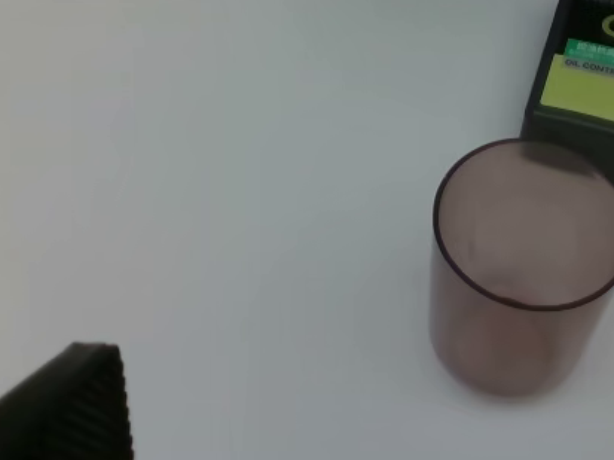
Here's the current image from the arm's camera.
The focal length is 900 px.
From the middle of the image, which direction, left or right, should a sideways sweep go so that it reaches the border having never met the cup?

Left

To tow the cup toward the nearer side edge of the picture, do you pull it left?

No

